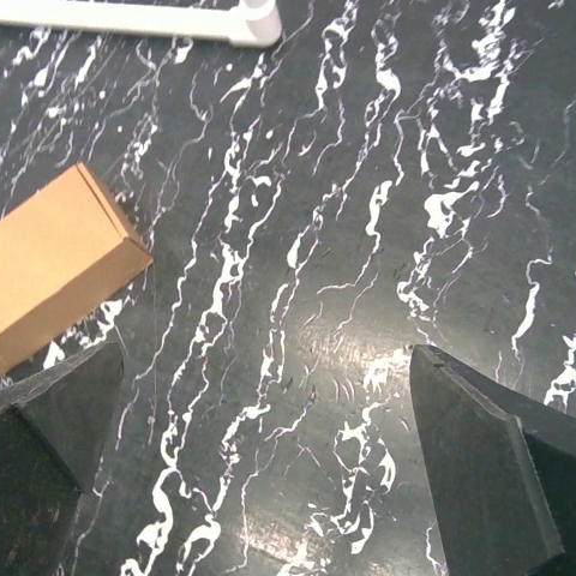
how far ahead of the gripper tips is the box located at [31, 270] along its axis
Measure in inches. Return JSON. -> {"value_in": 9}
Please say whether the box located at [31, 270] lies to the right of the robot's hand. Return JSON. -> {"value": false}
